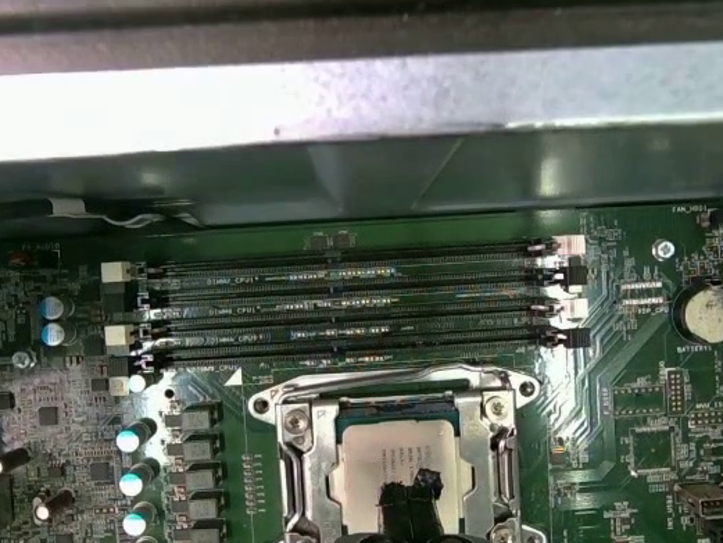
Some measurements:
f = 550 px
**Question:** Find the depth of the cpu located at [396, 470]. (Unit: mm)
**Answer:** 186 millimeters.

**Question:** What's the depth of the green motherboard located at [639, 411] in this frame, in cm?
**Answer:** 19.6 centimeters.

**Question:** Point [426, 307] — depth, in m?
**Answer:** 0.194 meters.

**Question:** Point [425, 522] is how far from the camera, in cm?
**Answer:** 12.9 centimeters.

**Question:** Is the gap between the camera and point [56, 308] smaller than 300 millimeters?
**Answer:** Yes.

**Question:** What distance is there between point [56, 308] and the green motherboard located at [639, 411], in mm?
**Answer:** 209 millimeters.

